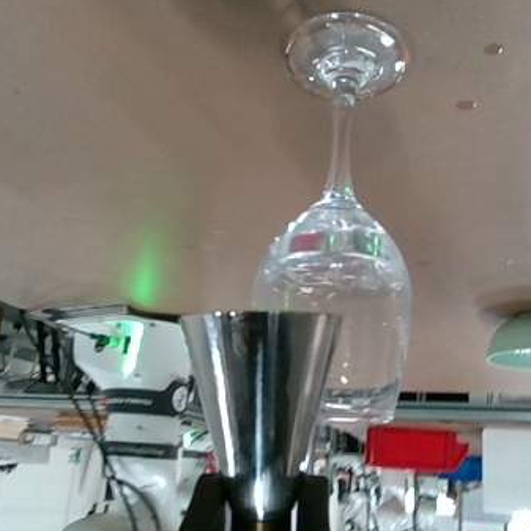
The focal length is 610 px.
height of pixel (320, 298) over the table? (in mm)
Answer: 142
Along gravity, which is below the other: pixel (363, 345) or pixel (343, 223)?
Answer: pixel (343, 223)
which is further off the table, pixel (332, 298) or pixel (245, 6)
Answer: pixel (332, 298)
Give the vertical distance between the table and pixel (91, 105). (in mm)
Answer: 0
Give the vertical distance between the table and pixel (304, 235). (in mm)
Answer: 115
